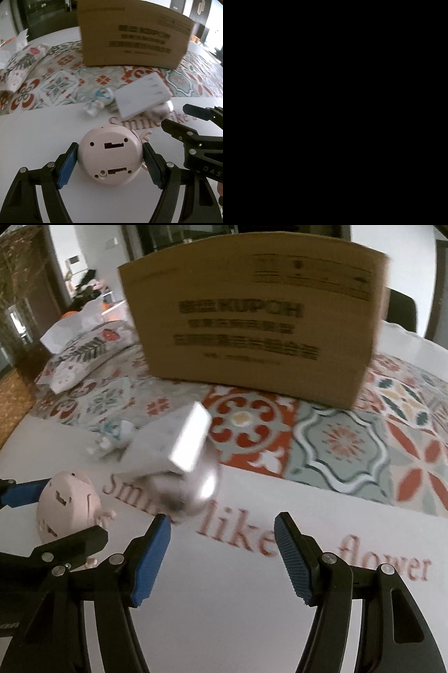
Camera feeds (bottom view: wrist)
Estimate the camera's range to the spot at pixel (x=143, y=541). (Unit: mm)
81
Which of these is closer to the viewer: the patterned tile cloth at (x=339, y=439) or the spot at pixel (x=150, y=418)?
patterned tile cloth at (x=339, y=439)
In terms of distance to the camera, which is greater: the brown cardboard box at (x=253, y=318) or the spot at pixel (x=157, y=638)?
brown cardboard box at (x=253, y=318)
nearer the camera? the spot at pixel (x=312, y=386) or the spot at pixel (x=98, y=555)
spot at pixel (x=98, y=555)
Estimate the distance between the camera and the spot at pixel (x=115, y=442). (Unit: mm)
167
Determine whether the spot at pixel (x=114, y=460) is located at a distance greater than 100 millimetres from the camera. (Y/N)
Y
